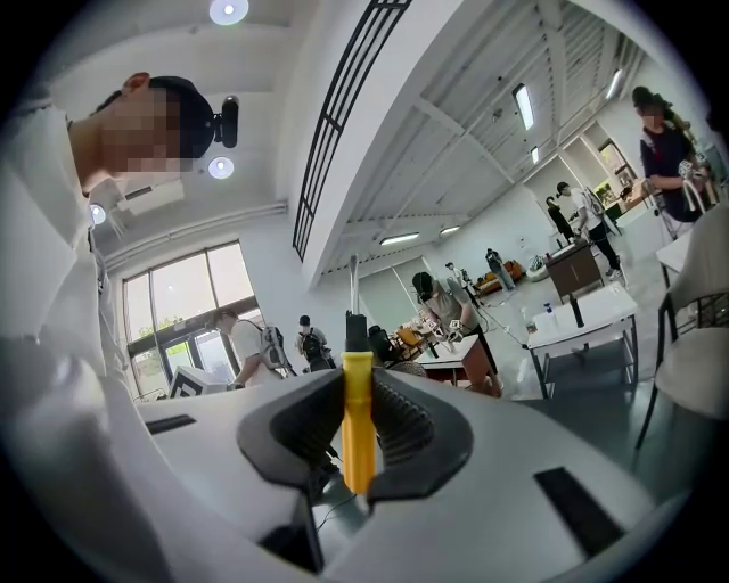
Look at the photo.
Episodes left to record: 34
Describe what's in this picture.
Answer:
A black two-jaw gripper holds a yellow-handled screwdriver upright over a pale surface, in a bright white room where several people are working at tables.
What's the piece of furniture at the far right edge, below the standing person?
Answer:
It's a light-coloured chair with dark legs.
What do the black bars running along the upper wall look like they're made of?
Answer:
They look like black-painted metal.
Camera distance of pixel (238, 249)? Give it in m. Roughly is fine.
Answer:
Approximately 3.5 metres
distance from camera to the screwdriver at (358, 438)? Give it in m. Roughly is fine.
Answer:
Approximately 0.1 metres
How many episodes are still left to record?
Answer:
34 episodes
